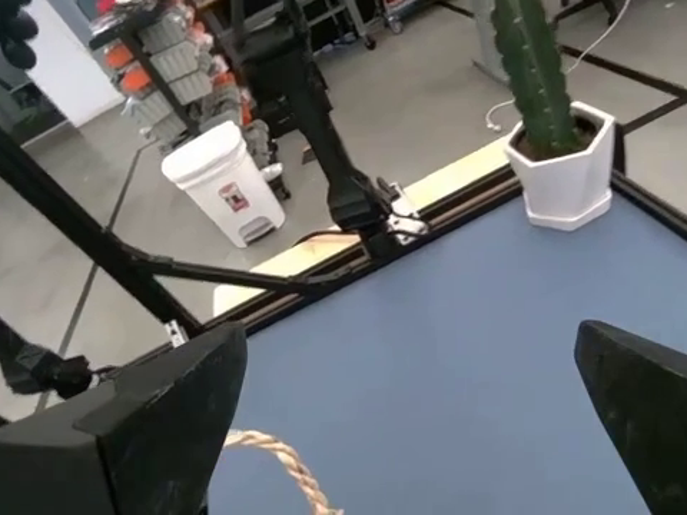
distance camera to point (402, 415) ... 59.0cm
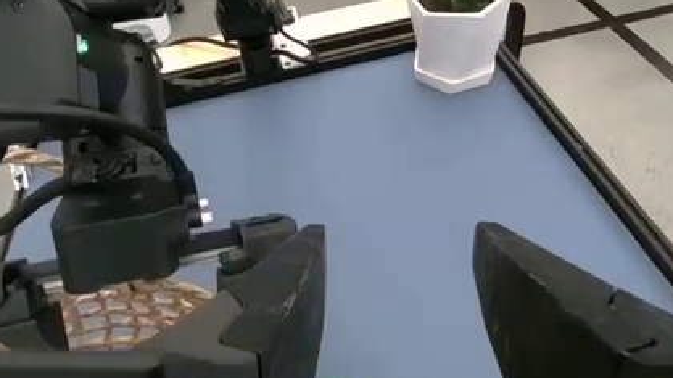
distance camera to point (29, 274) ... 27.4cm
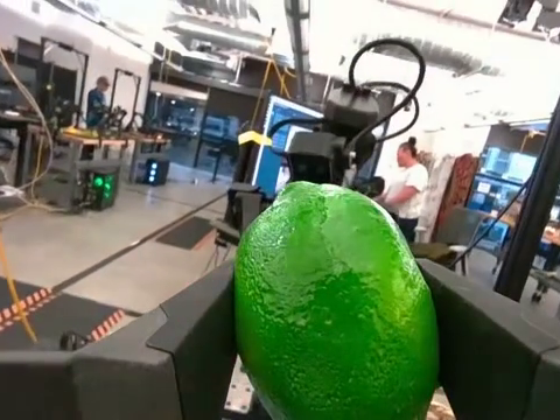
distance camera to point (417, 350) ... 7.6cm
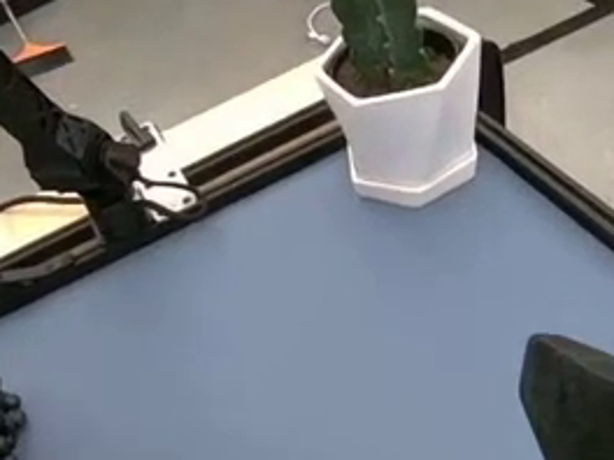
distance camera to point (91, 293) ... 76.3cm
